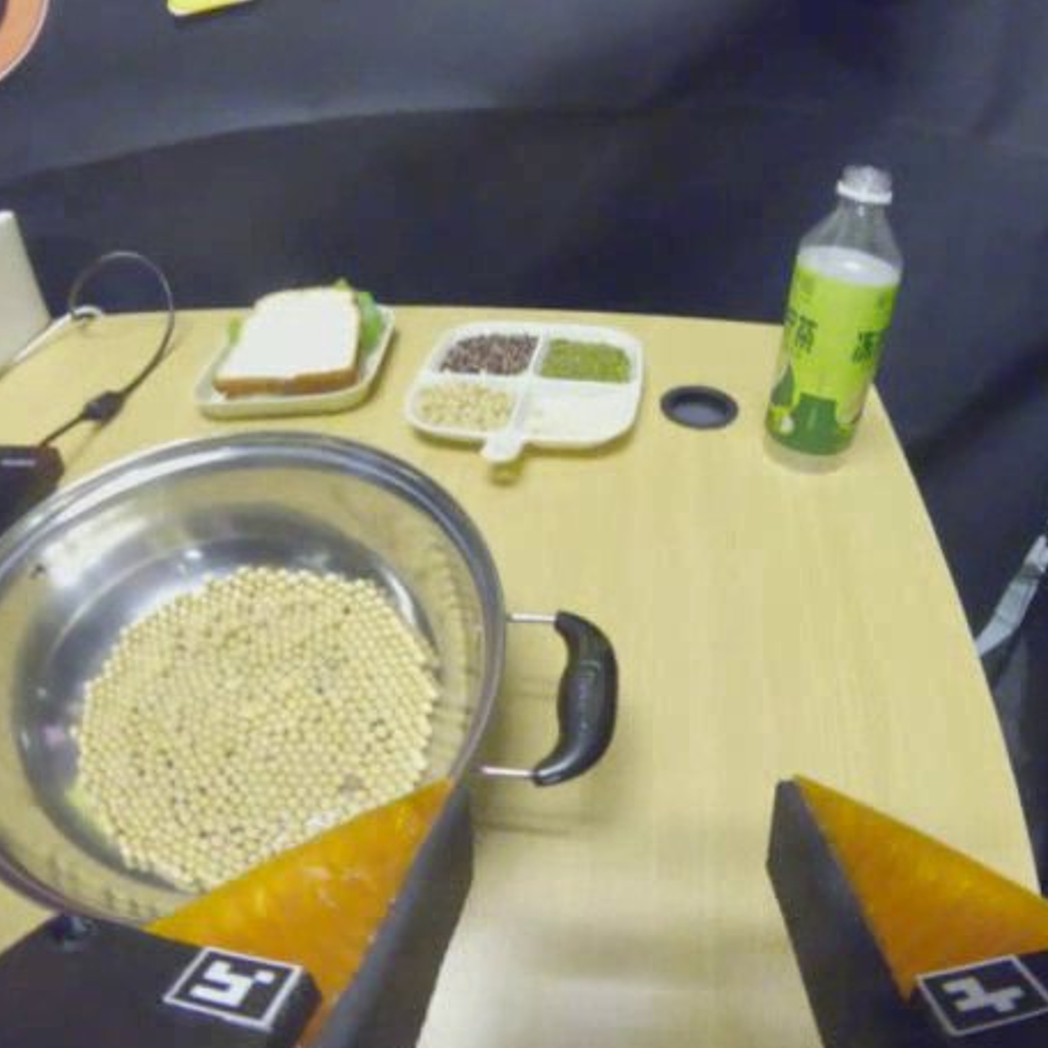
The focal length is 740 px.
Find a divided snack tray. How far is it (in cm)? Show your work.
Location: (559, 410)
Edges: (407, 391), (642, 391)
Apparent size = 642 - 407 = 235 px
Actual size: about 16.7 cm
Distance from the camera = focal length * actual size / apparent size = 740 * 16.7 / 235 = 52.6 cm
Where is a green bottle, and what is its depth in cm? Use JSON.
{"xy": [846, 279], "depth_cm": 37.3}
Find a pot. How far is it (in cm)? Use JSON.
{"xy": [203, 509], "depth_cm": 34.6}
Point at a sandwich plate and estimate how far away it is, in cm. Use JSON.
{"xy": [221, 405], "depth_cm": 48.2}
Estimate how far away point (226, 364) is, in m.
0.489
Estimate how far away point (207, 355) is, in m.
0.570
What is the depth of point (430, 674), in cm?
33.2
